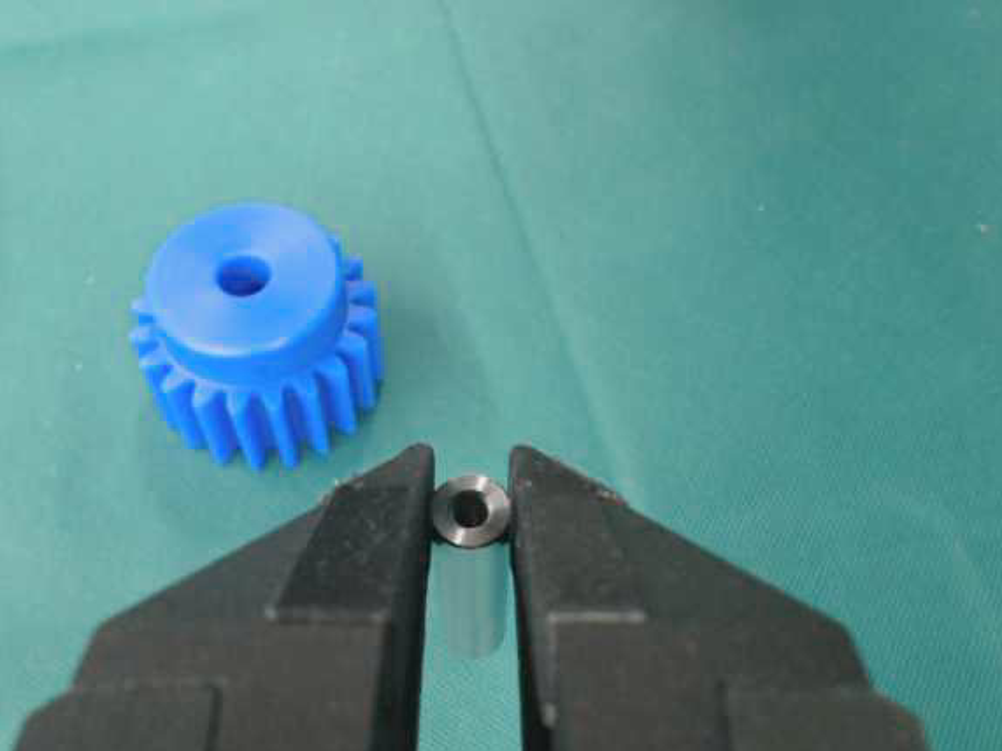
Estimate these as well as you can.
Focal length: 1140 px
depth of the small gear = 27.6 cm
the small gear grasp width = 6.3 cm
